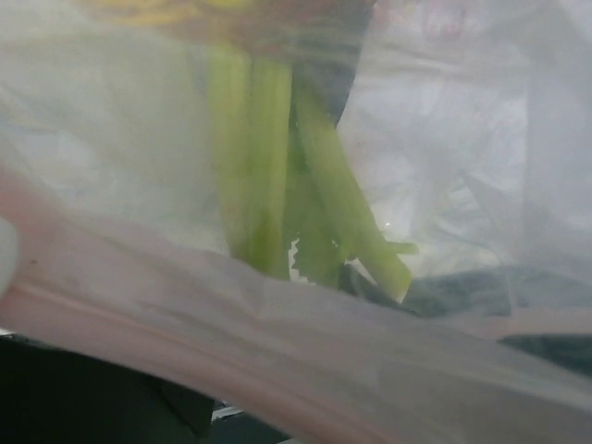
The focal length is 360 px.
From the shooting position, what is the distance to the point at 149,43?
0.155 meters

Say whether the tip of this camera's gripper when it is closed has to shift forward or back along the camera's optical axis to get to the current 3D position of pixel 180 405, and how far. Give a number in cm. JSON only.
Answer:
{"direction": "back", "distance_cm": 7.8}

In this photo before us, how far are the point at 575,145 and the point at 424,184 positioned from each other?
0.138 metres

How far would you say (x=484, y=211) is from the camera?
284mm

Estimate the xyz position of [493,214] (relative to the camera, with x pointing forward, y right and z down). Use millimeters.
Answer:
(289, 156, -10)

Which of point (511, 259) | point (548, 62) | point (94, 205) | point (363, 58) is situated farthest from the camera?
point (511, 259)

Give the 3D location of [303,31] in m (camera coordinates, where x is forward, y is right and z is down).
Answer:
(0.184, 0.003, -0.099)

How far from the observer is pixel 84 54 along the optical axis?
0.481 feet

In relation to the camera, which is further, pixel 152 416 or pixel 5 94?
pixel 5 94

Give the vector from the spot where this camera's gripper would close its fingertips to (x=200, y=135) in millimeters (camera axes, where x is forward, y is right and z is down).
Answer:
(23, -40, -62)

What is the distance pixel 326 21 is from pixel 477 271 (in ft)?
0.789

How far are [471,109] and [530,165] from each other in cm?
8.2

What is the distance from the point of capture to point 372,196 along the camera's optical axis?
238 mm

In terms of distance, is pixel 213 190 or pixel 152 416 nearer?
pixel 152 416

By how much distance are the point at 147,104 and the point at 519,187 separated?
275 millimetres

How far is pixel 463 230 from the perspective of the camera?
284 millimetres

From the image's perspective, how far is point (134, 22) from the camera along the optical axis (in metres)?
0.150

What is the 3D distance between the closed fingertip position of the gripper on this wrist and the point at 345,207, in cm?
6.9

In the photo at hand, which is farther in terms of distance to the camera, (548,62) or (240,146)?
(548,62)

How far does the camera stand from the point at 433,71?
0.224m

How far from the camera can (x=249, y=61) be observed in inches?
6.60

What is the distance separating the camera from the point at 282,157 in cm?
18.1

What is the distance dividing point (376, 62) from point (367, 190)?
0.076m

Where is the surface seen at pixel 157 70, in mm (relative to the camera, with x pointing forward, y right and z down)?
(160, -63, -69)

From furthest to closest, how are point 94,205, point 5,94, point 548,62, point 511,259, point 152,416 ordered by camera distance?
point 511,259 > point 548,62 > point 94,205 > point 5,94 > point 152,416

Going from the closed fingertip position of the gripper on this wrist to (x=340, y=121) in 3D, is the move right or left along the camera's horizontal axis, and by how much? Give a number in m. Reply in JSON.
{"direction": "right", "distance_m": 0.031}

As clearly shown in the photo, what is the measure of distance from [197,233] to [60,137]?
0.242ft
